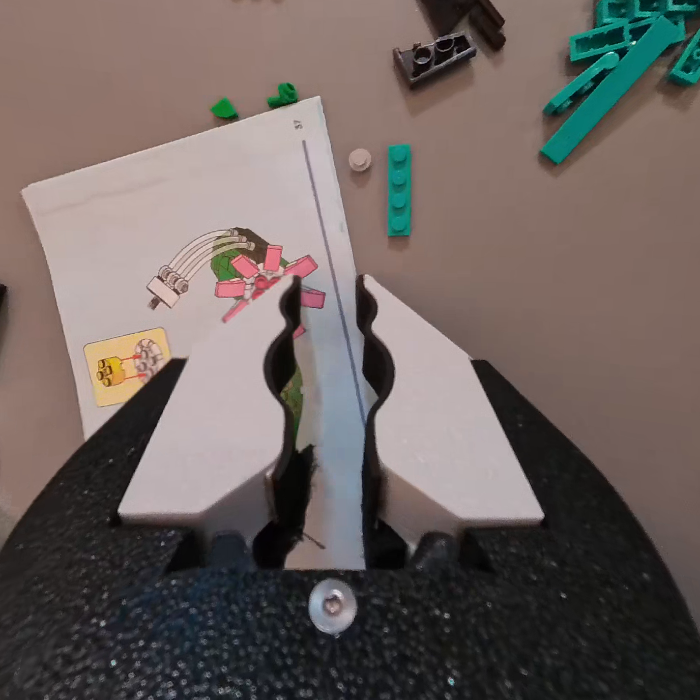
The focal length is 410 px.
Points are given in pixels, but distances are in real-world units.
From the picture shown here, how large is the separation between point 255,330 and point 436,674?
0.076 metres

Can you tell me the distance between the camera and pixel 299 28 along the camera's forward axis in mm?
142

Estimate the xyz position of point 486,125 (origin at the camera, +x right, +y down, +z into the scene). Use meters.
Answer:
(0.047, -0.080, 0.141)

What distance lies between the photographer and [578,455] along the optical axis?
78 mm

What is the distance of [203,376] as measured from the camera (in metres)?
0.089

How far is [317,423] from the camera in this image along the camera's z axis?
0.162m

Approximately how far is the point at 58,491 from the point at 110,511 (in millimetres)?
10

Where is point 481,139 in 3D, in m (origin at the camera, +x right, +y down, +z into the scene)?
(0.046, -0.075, 0.142)

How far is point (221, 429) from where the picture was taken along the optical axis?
0.255 ft

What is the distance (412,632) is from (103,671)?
0.112 feet

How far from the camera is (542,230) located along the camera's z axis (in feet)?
0.472

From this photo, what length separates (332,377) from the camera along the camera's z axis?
0.159 metres

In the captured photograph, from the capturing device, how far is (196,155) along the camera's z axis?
152 mm

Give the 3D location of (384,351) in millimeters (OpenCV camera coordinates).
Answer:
(8, 0, 99)

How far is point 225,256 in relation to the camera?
0.157 m
